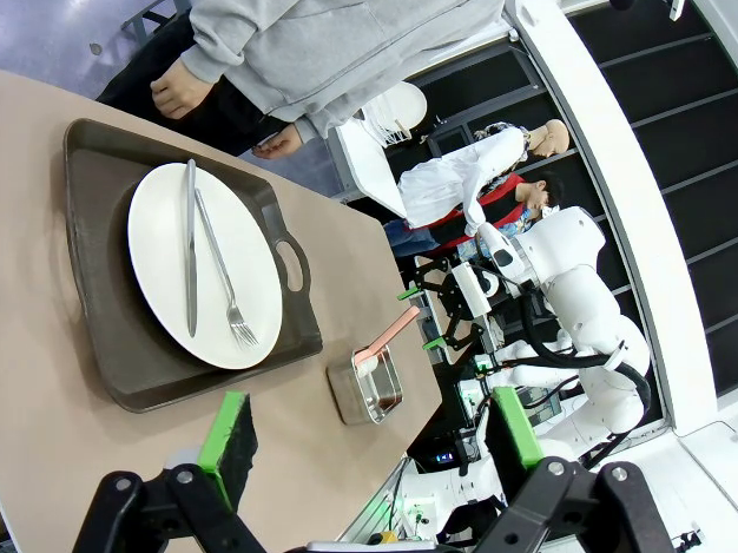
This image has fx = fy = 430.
<question>Would you say the surface at (x=678, y=210) is behind the surface at (x=282, y=290), depth-wise, from the camera's view? Answer yes or no.</question>
<answer>Yes.</answer>
<question>Depth to the surface at (x=41, y=242), please. Use millimetres.</question>
<answer>About 290 mm.</answer>
<question>Depth ordering question: the surface at (x=335, y=367) in front of the surface at (x=340, y=504) relative to the camera? Answer yes or no.</question>
<answer>No.</answer>
<question>whether the surface at (x=558, y=50) is farther from the viewer than the surface at (x=151, y=241)
Answer yes or no.</question>
<answer>Yes.</answer>
<question>need distance the surface at (x=41, y=242) to the surface at (x=282, y=290)
Use millimetres.</question>
<answer>About 379 mm.</answer>
